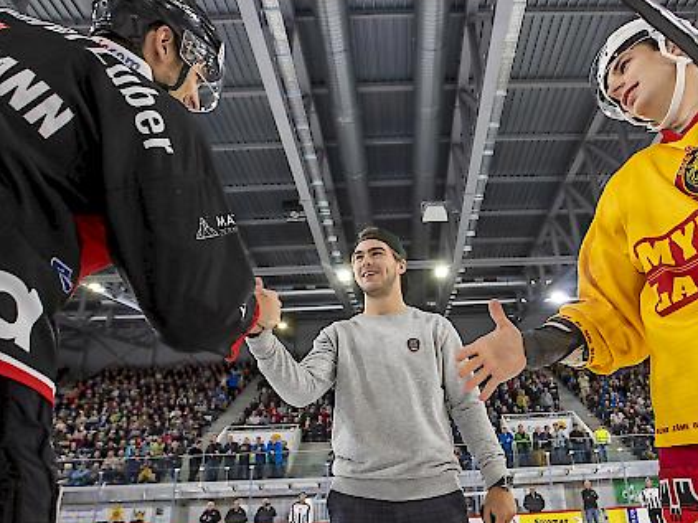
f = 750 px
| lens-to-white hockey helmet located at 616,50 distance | 1.68 m. |
